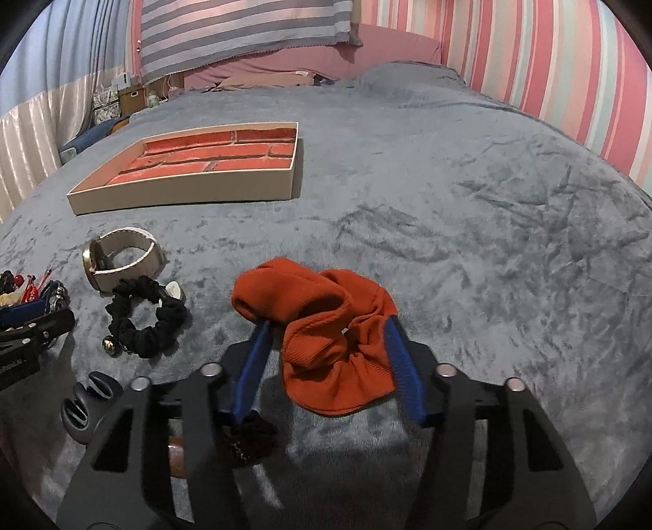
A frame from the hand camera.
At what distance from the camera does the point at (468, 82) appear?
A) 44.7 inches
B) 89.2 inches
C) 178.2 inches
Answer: A
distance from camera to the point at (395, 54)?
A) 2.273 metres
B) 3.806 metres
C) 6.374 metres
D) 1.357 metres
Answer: D
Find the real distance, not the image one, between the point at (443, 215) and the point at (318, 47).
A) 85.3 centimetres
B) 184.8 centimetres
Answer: B
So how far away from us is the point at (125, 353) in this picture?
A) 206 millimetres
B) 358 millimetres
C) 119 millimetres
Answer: C
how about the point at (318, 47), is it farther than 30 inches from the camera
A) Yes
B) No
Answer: A
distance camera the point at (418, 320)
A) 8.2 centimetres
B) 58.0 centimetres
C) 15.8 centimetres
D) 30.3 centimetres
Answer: C
